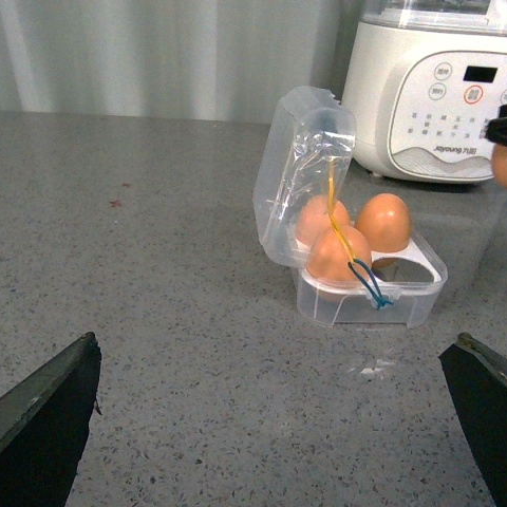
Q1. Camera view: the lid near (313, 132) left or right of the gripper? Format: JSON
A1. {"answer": "right"}

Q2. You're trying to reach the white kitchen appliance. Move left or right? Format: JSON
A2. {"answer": "right"}

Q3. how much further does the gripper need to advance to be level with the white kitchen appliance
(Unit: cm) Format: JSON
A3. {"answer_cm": 37.8}

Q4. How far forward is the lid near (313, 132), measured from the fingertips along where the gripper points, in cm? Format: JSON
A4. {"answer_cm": 14.3}

